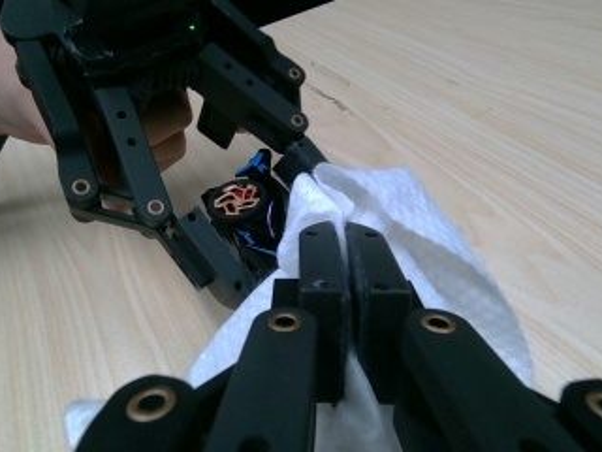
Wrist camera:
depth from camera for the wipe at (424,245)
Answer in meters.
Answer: approx. 0.116 m
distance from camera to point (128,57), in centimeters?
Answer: approx. 13.4 cm
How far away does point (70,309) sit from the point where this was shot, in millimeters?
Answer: approx. 205 mm
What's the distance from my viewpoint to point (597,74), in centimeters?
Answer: approx. 29.0 cm
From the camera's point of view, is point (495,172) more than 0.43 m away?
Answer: nope
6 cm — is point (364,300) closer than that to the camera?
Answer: nope
